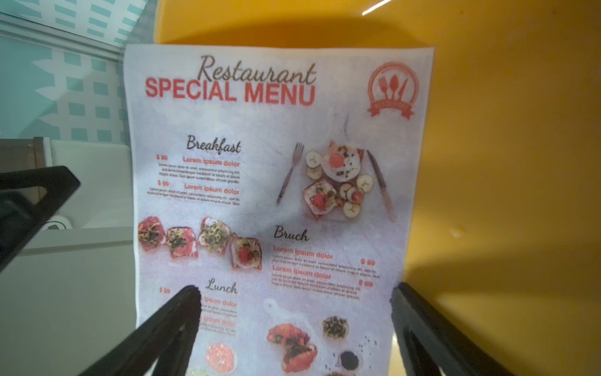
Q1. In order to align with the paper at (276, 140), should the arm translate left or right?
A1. left

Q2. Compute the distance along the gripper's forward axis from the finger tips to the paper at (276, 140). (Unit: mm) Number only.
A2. 37

